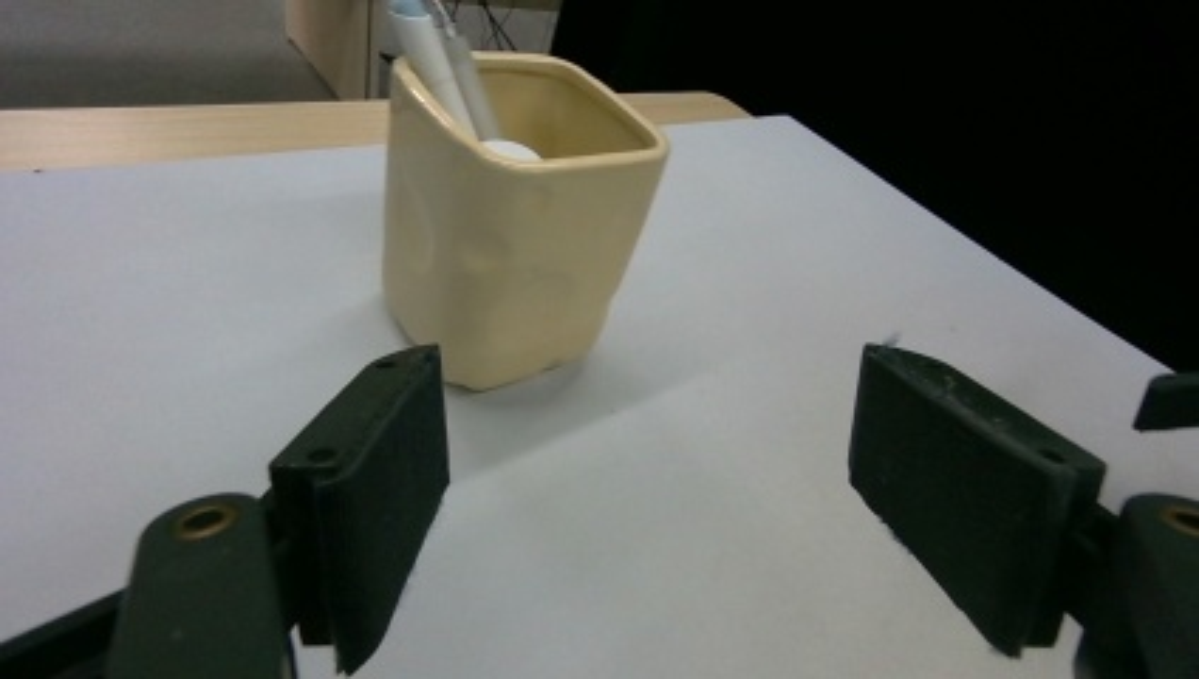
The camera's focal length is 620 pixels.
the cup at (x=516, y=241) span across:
9.7 cm
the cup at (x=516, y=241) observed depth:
20.1 cm
